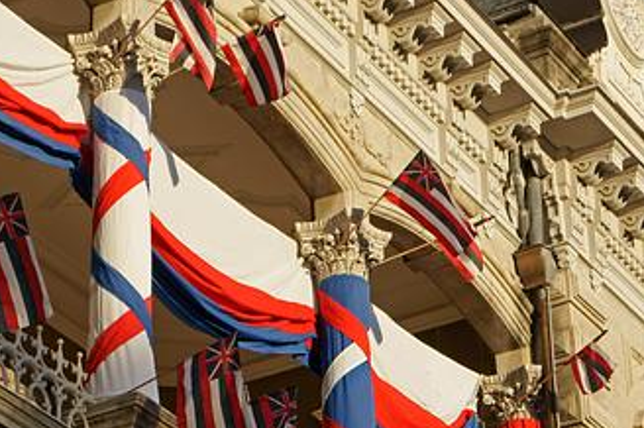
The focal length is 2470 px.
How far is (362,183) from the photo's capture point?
82.8 ft

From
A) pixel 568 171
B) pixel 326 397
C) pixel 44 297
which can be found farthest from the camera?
pixel 568 171

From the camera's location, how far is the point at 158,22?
878 inches

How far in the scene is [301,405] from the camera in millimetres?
29891

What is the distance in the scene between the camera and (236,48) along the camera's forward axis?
22.8m

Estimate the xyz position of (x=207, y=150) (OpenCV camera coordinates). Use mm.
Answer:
(-1256, -698, 26996)

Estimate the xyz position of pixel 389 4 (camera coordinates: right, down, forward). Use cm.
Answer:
(73, -224, 2640)

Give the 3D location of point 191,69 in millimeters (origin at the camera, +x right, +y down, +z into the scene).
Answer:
(-1253, -1385, 23667)

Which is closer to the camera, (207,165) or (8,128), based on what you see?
(8,128)

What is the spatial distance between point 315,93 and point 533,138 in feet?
14.3

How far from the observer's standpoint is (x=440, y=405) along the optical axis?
83.9ft

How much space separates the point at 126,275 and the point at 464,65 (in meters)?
7.78

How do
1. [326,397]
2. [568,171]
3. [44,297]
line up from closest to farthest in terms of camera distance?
[44,297] → [326,397] → [568,171]

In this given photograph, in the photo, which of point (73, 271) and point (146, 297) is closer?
point (146, 297)

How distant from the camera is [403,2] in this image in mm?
26417

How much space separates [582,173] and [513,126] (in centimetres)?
145

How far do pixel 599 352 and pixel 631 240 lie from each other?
313 cm

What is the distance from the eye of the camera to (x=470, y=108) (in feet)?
91.5

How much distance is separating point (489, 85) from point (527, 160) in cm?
125

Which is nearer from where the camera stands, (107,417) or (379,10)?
(107,417)

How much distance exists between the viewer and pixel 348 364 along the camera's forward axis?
23.6 meters

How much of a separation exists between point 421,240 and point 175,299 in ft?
16.0

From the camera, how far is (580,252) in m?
28.7
